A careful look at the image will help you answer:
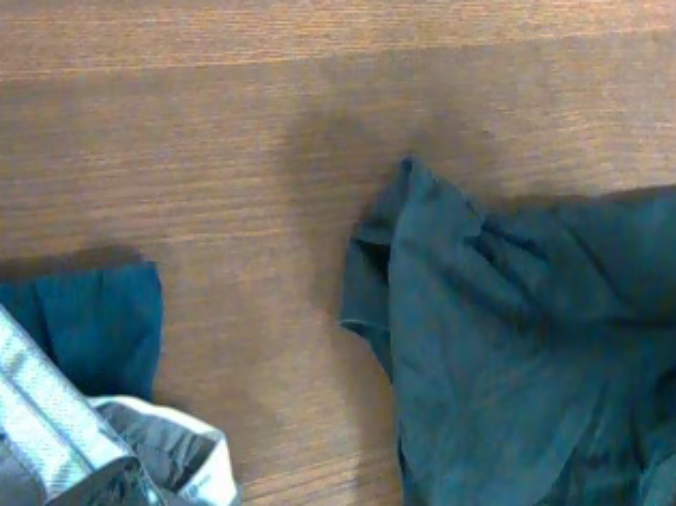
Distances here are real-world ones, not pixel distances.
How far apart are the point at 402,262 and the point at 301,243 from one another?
0.062 meters

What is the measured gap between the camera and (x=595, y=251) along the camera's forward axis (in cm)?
43.0

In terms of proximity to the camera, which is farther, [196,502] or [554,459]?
[554,459]

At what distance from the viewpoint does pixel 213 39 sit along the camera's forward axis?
1.378 feet

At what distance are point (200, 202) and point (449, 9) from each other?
20.1 centimetres

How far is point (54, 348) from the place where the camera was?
37.2 centimetres

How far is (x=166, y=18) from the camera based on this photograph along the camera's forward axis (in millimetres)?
417

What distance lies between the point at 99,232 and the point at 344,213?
0.451 feet

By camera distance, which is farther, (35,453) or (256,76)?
(256,76)

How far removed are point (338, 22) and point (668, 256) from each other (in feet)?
0.859

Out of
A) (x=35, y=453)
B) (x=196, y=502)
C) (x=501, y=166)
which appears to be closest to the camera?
(x=35, y=453)

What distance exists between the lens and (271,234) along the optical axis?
0.416m

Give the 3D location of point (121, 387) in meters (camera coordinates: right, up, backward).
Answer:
(-0.113, -0.071, -0.382)

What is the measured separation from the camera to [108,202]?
40.3 centimetres

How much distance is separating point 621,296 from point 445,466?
15.7 centimetres

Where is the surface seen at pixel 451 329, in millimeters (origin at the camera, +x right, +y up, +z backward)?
(67, -45, -404)

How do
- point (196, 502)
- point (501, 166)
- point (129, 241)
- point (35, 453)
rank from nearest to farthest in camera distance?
1. point (35, 453)
2. point (196, 502)
3. point (129, 241)
4. point (501, 166)

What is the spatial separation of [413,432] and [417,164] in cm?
15.5

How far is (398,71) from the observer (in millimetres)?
437

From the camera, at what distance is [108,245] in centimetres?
40.1

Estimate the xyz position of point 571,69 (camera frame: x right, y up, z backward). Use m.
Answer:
(0.159, 0.124, -0.457)

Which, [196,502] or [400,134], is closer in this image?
[196,502]

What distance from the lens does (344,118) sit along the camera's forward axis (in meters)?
0.429
